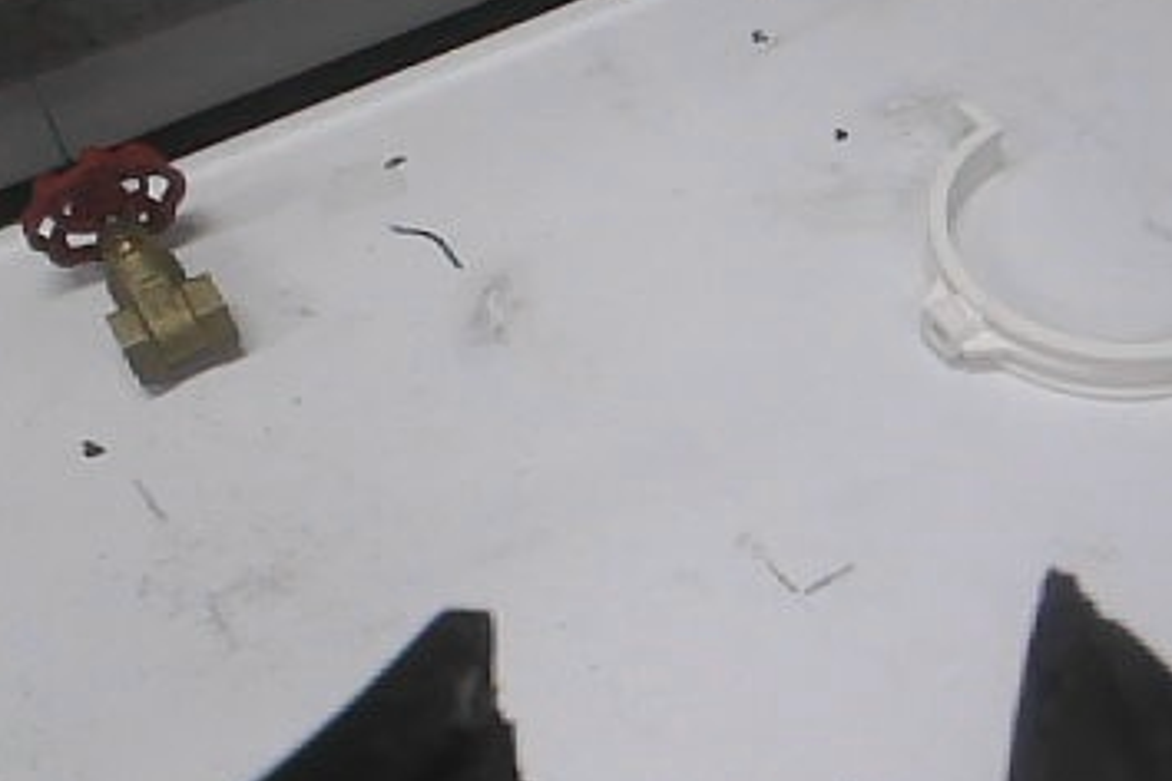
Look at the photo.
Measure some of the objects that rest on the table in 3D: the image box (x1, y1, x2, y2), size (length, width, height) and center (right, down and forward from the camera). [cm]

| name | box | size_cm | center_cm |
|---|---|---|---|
| brass valve with red handle | [20, 142, 238, 387] | [6.9, 4.8, 4.7] | [-13.6, -3.8, 53.2] |

